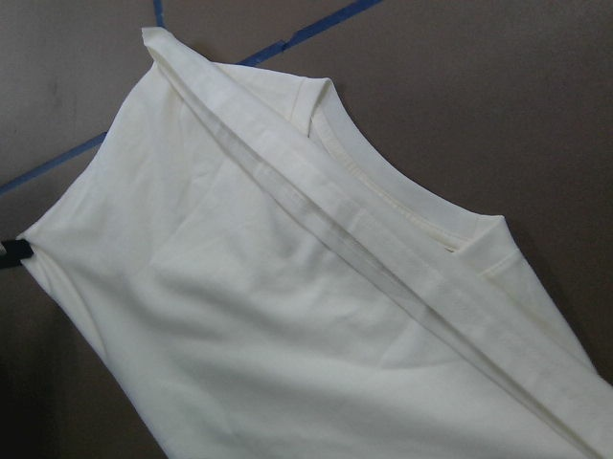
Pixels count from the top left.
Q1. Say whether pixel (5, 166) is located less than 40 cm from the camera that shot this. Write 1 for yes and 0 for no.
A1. 0

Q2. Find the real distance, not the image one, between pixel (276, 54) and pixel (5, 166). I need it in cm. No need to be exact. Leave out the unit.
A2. 40

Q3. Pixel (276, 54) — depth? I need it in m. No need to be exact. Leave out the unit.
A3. 0.37

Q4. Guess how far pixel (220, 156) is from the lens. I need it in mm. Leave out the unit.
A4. 383

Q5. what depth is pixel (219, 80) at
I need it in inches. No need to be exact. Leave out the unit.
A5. 15

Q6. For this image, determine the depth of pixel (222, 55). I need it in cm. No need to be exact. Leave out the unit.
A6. 39

